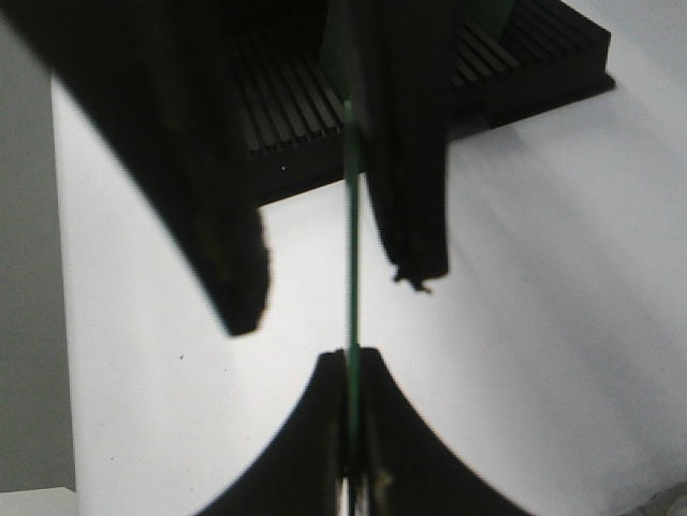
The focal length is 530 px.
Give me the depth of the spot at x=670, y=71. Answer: From the viewpoint of this photo, the spot at x=670, y=71 is 36.7 centimetres away.
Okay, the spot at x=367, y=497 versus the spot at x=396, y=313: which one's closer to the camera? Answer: Of the spot at x=367, y=497 and the spot at x=396, y=313, the one in front from the camera's view is the spot at x=367, y=497.
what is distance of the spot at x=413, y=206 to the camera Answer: The distance from the camera to the spot at x=413, y=206 is 6.9 centimetres.
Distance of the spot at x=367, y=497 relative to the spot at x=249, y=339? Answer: The straight-line distance between the spot at x=249, y=339 and the spot at x=367, y=497 is 21.1 centimetres.
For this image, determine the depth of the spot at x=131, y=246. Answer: The image puts the spot at x=131, y=246 at a depth of 32.4 centimetres.
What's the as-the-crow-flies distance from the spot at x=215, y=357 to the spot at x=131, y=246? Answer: A string stretched from the spot at x=215, y=357 to the spot at x=131, y=246 would measure 9.6 centimetres.
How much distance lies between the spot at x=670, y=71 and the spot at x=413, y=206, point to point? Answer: Measured in 3D, the distance from the spot at x=670, y=71 to the spot at x=413, y=206 is 38.6 centimetres.
